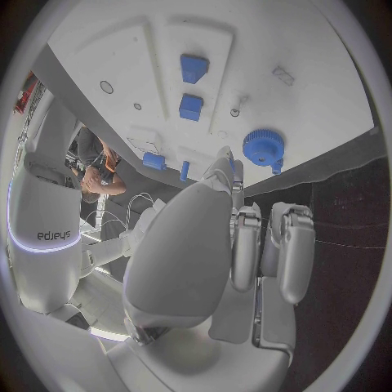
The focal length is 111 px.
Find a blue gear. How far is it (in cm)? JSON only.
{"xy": [264, 148], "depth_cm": 12.0}
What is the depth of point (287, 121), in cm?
8.9
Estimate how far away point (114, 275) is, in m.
1.09
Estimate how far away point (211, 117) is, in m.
0.12
